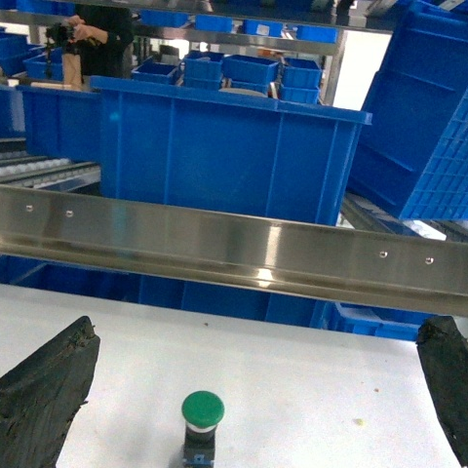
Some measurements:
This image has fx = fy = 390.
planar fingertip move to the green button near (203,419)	Left: 27mm; down: 233mm
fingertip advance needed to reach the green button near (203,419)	137mm
